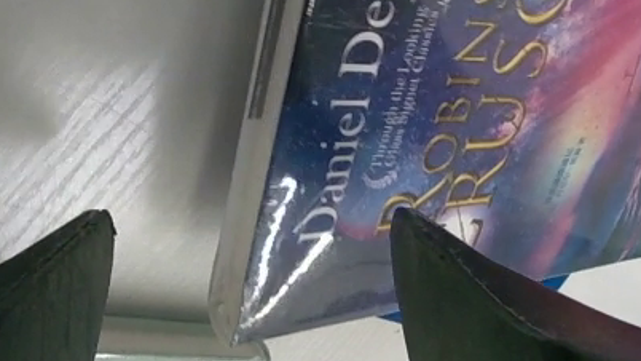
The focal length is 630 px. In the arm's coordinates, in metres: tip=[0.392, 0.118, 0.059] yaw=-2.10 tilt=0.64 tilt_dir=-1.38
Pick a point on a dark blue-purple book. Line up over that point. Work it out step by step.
Dark blue-purple book: at (504, 42)
Going straight down, the gripper lands at: (232, 209)
Gap right in the picture ~ 0.075 m
Gap up in the picture ~ 0.034 m
Picture right, in the arm's axes = (cos(yaw), sin(yaw)) = (cos(-2.10), sin(-2.10)) = (-0.505, -0.863)
Picture up, in the arm's axes = (-sin(yaw), cos(yaw)) = (0.863, -0.505)
Move = gap right * picture right + gap up * picture up = 0.075 * (-0.505, -0.863) + 0.034 * (0.863, -0.505) = (-0.009, -0.082) m
New position = tip + move = (0.392, 0.118) + (-0.009, -0.082) = (0.383, 0.036) m
Distance to move = sqrt((-0.009)**2 + (-0.082)**2) = 0.082 m
Lined up already (within 0.02 m)? 0.082 >= 0.02, so no
